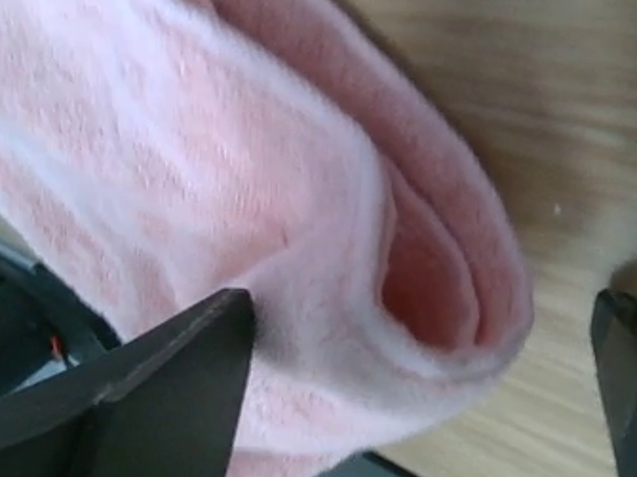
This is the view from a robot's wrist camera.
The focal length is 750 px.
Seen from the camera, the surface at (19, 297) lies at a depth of 49.0 cm.
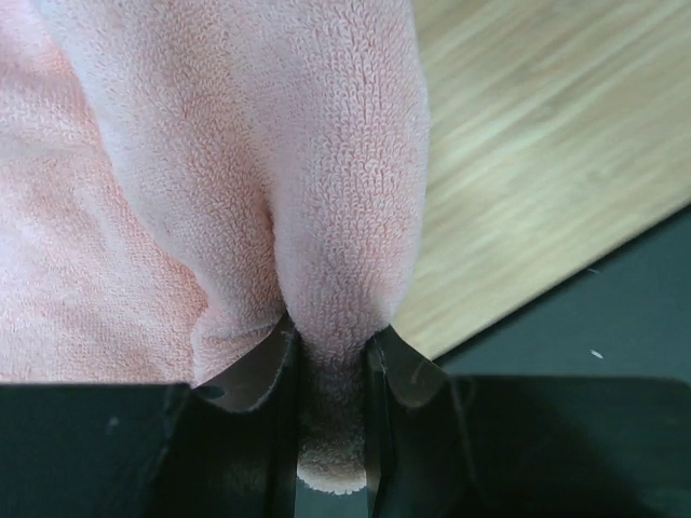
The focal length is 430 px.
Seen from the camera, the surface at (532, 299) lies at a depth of 17.8 cm.
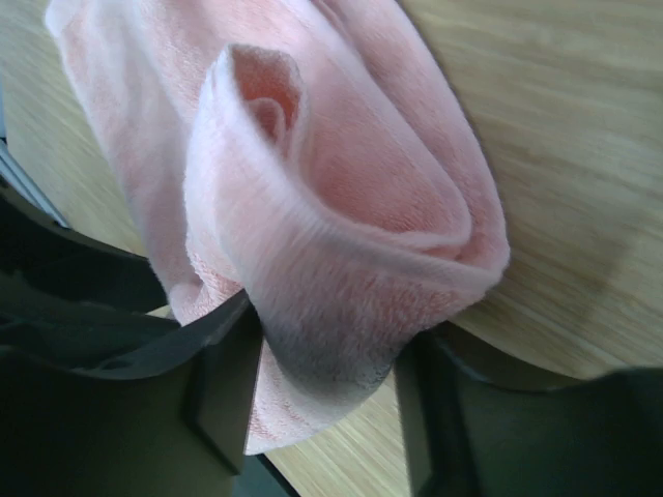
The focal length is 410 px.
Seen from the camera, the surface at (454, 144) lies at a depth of 12.6 cm.
